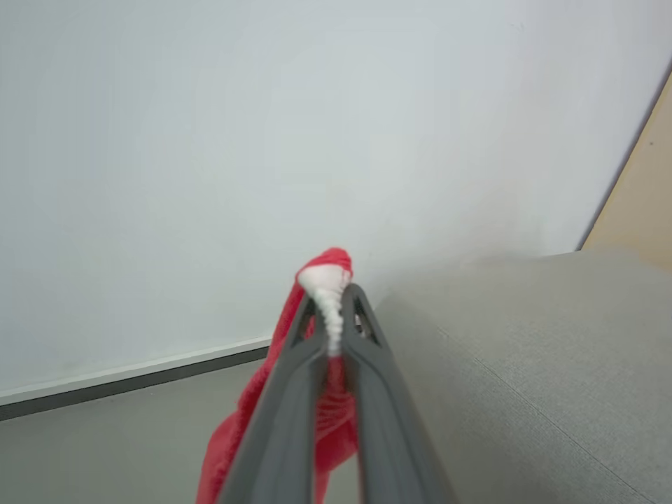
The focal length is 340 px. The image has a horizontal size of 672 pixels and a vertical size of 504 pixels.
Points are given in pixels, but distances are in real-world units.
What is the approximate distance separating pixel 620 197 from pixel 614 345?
3.344 ft

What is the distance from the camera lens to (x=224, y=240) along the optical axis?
688 millimetres

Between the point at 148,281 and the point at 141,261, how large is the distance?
4.6cm

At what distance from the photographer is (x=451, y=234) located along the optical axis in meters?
1.089

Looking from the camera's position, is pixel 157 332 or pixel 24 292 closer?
pixel 24 292

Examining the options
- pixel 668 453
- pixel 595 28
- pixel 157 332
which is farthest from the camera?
pixel 595 28

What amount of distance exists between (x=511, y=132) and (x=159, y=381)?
1160 mm

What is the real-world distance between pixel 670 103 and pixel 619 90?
166 millimetres

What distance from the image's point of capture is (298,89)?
0.646m

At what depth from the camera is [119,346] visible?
0.658 meters

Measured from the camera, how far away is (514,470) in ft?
1.464

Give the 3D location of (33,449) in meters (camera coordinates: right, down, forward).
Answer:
(-0.564, 0.368, 0.578)

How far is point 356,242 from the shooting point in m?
0.884

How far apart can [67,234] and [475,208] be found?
104.5 cm

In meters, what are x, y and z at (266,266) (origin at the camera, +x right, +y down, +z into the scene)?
(-0.157, 0.033, 0.769)

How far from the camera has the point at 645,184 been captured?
4.043ft

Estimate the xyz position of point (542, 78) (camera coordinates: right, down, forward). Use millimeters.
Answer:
(588, -497, 988)

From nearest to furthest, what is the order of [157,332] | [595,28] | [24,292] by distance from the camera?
1. [24,292]
2. [157,332]
3. [595,28]

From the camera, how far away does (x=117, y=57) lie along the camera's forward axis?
48.3cm

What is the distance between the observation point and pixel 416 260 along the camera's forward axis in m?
1.049

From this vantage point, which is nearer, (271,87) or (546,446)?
(546,446)

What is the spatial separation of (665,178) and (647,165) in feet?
0.257

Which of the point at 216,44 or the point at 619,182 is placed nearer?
the point at 216,44
